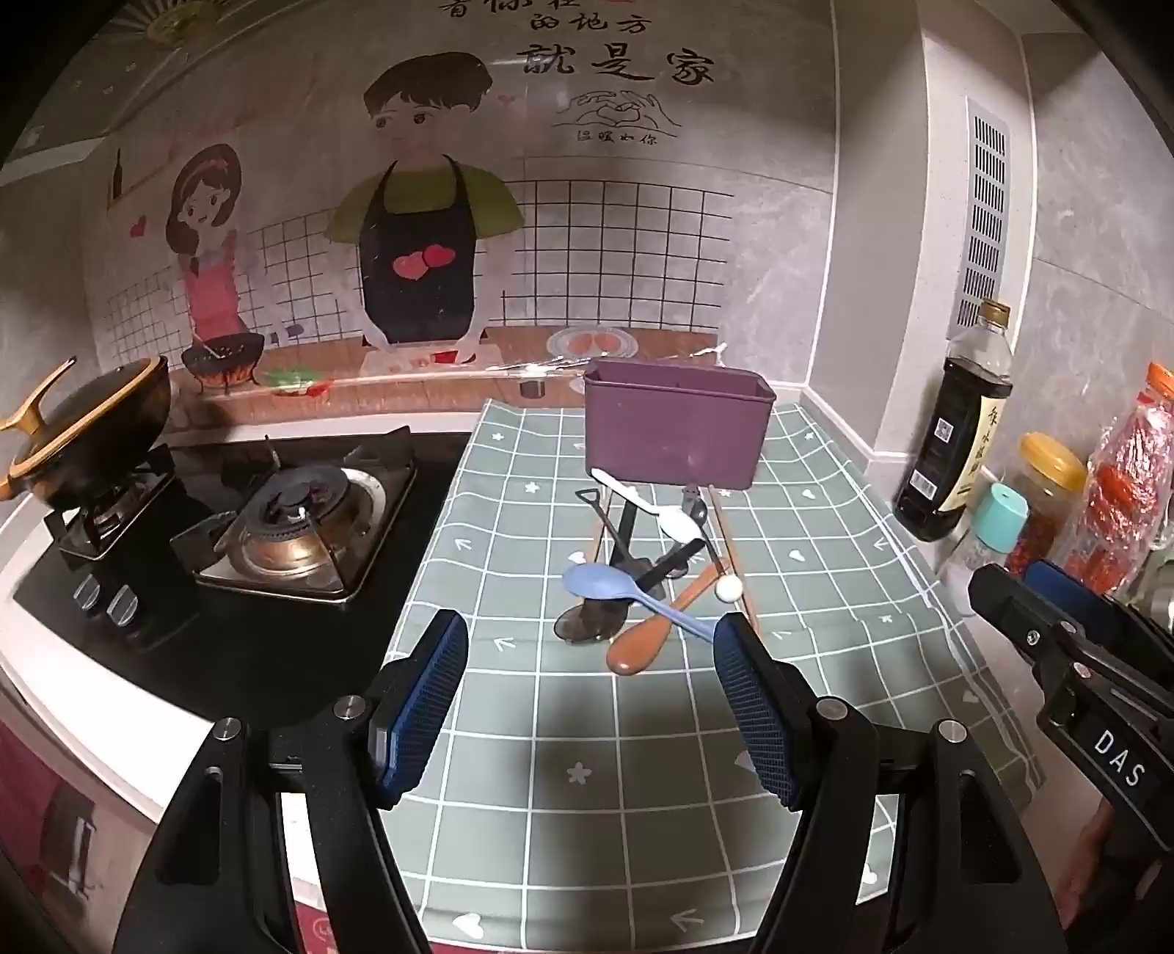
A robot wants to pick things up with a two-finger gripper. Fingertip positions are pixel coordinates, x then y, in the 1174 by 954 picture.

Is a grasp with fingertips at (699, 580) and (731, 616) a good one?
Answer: No

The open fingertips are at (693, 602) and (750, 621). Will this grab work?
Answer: No

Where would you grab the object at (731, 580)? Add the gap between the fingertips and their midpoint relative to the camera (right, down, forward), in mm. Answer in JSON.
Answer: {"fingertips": [[701, 584], [755, 602]], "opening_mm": 45, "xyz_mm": [108, 76, 332]}

